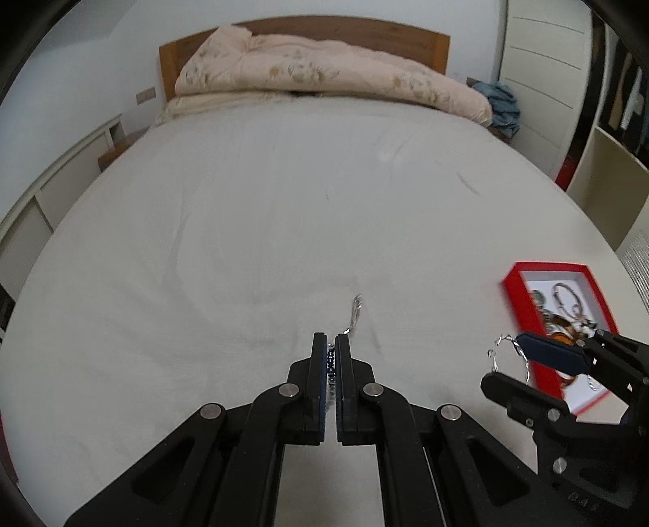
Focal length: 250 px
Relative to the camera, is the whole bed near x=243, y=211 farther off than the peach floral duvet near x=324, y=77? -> no
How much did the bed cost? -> Can't tell from the photo.
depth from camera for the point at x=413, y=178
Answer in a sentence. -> In camera coordinates, the point at x=413, y=178 has a depth of 44.1 centimeters.
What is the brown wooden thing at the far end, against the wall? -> It is the headboard of the bed.
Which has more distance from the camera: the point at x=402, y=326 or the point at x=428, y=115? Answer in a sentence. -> Between the point at x=428, y=115 and the point at x=402, y=326, the object deeper in the scene is the point at x=428, y=115.
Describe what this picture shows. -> A black gripper holds a silvery chain above a bed with a pale sheet, with an open box of jewelry at the right, a second black gripper beside it, and a folded floral duvet by the wooden headboard.
